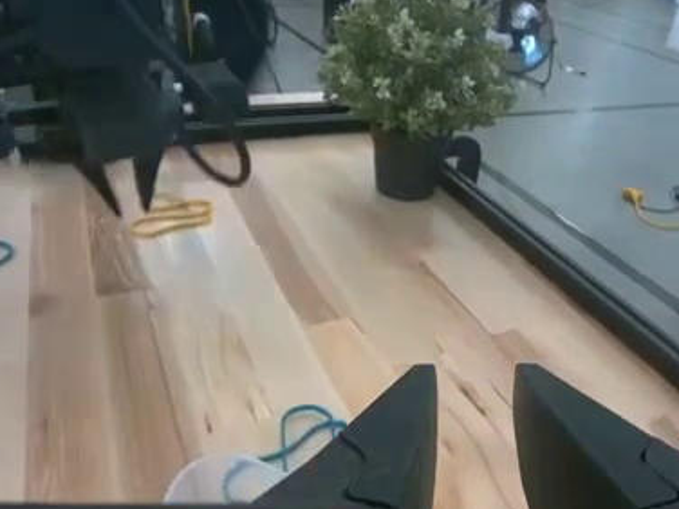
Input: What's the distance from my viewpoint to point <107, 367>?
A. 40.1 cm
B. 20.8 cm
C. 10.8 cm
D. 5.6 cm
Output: A.
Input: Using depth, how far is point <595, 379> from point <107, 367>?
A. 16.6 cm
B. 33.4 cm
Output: B.
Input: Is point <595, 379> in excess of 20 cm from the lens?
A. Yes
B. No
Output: A.
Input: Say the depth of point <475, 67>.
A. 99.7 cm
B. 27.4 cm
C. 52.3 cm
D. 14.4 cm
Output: C.
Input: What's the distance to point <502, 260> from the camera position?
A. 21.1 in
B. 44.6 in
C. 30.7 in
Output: A.
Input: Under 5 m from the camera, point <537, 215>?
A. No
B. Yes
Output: B.
